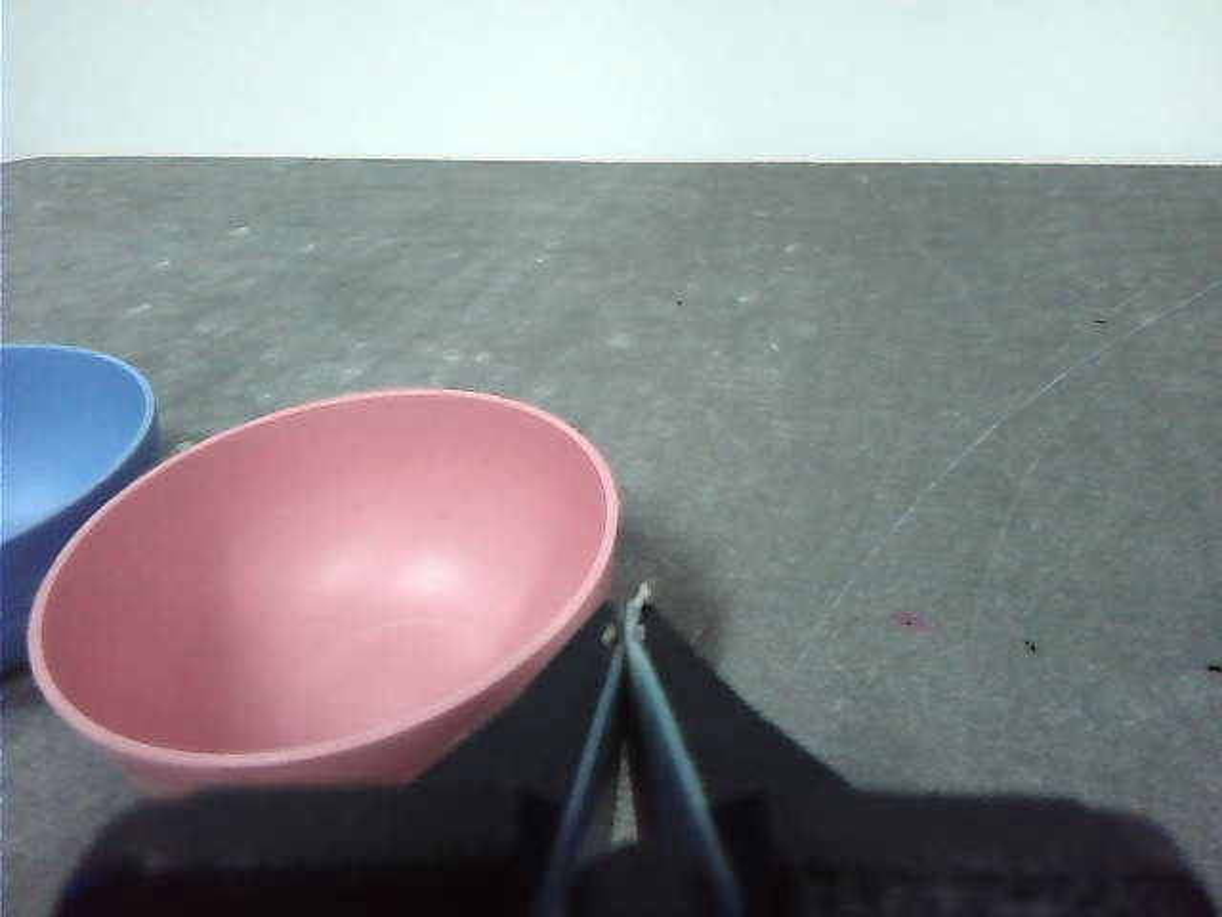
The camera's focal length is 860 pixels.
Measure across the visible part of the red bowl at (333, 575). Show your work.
True size ≈ 14.3 cm
Opposite edges: (35, 599), (607, 579)
Size in pixels = √((607 − 35)² + (599 − 579)²) = 572 px
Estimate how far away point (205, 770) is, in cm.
16.6
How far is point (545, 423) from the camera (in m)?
0.274
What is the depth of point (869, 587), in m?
0.304
